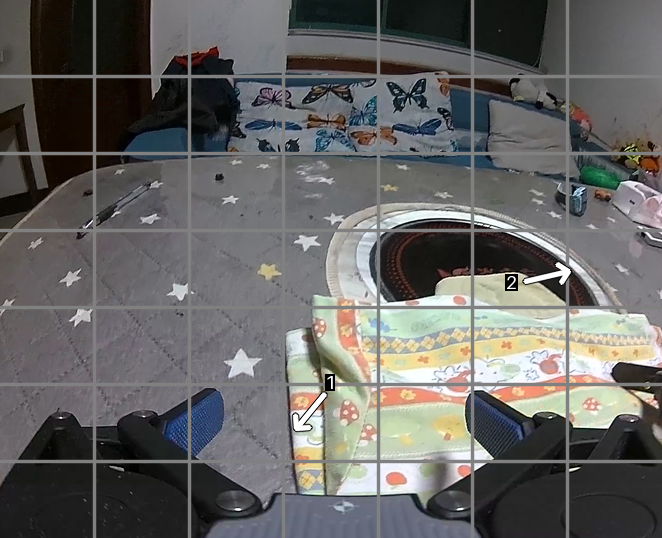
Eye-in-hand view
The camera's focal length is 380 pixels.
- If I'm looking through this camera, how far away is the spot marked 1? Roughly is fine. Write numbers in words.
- Eighteen centimetres.
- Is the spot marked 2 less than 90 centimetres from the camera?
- Yes.
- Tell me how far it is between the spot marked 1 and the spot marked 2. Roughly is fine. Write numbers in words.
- Thirty-five centimetres.
